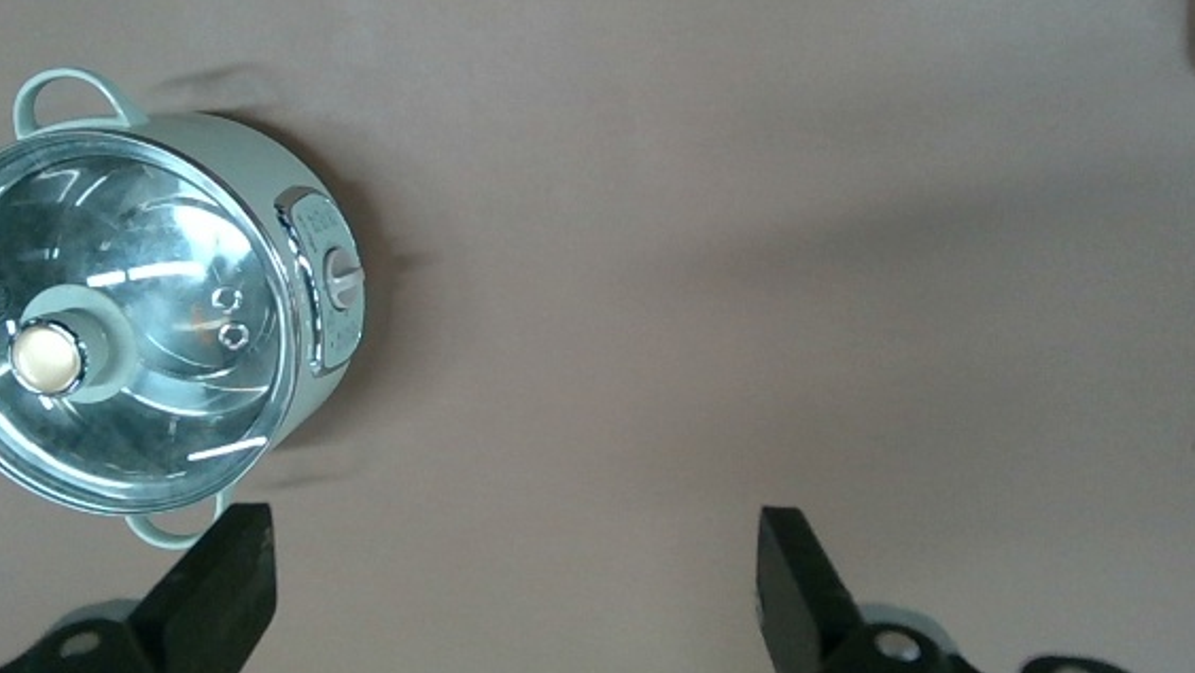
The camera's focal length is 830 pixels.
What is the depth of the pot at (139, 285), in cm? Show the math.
Physical size: about 26.3 cm
Opposite edges: (13, 479), (251, 130)
Size in pixels = sqrt((251 - 13)^2 + (479 - 130)^2) = 422 px
Distance from the camera = focal length * physical size / size in pixels = 830 * 26.3 / 422 = 51.7 cm
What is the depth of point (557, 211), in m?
0.597
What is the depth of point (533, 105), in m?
0.585
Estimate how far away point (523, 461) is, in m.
0.634
